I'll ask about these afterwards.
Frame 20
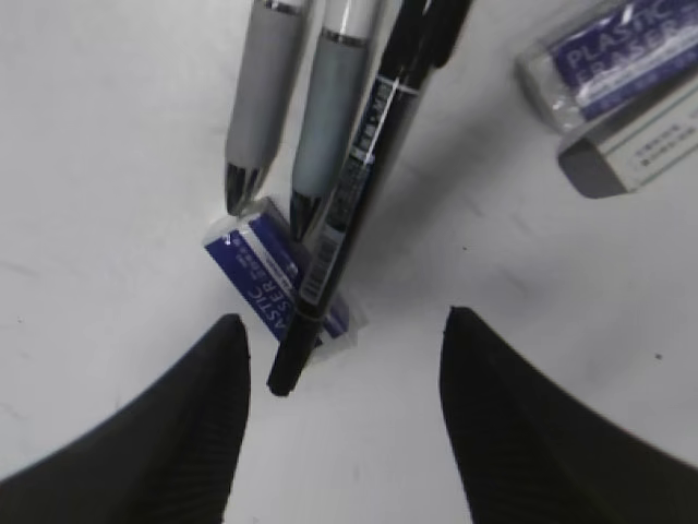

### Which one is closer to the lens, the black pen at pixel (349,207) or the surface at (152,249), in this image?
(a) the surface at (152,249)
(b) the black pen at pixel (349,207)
(b)

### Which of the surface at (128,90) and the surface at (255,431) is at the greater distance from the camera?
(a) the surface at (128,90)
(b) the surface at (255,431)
(b)

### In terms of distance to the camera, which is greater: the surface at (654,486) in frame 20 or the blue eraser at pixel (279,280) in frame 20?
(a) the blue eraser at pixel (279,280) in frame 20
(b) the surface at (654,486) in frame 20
(a)

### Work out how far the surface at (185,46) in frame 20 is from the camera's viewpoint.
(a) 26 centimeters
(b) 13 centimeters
(b)

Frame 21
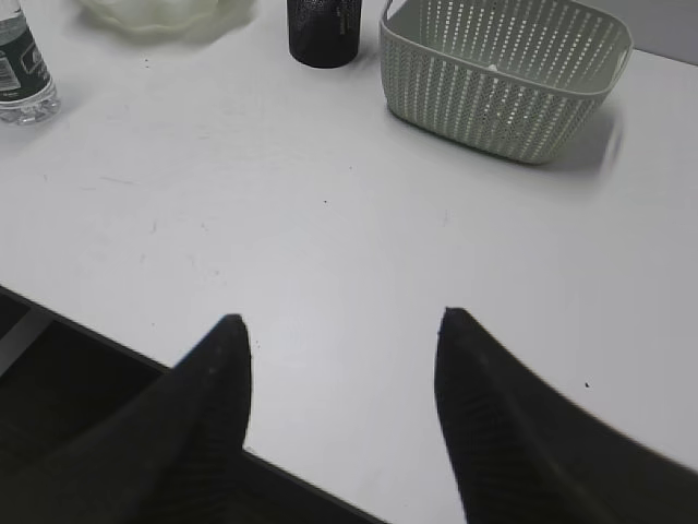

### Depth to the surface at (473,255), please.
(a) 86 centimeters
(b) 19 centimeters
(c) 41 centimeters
(c)

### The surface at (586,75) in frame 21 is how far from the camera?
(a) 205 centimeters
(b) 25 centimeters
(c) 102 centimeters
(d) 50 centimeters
(d)

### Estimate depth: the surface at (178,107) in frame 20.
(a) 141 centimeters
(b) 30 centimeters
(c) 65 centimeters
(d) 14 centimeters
(d)

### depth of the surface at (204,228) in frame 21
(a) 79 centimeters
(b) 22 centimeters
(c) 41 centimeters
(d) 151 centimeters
(c)

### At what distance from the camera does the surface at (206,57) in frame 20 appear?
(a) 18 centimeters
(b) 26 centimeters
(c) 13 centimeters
(c)

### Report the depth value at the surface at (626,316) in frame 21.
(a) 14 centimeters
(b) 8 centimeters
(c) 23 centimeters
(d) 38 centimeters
(d)

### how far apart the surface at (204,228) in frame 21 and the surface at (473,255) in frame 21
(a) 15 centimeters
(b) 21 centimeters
(b)

